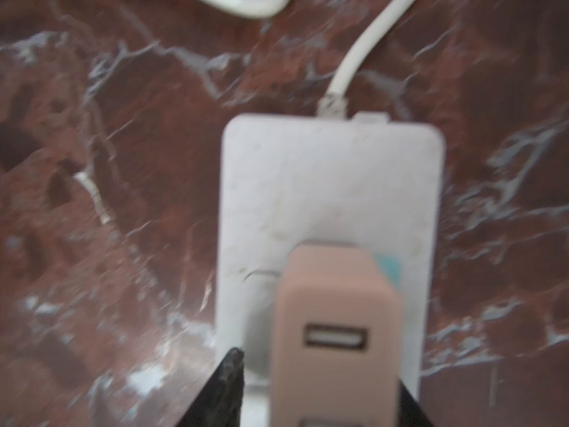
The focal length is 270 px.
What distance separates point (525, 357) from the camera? 0.119 m or so.
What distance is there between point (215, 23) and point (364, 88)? About 0.074 m apart.
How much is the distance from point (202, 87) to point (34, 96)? The distance is about 0.085 m.
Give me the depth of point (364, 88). I'd estimate 0.118 m.
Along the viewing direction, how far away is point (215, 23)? It's roughly 0.124 m from the lens.
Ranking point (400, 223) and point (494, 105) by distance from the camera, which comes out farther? Point (494, 105), I'd say.
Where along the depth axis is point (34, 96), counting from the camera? Its depth is about 0.138 m.
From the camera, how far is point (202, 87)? Approximately 0.127 m.
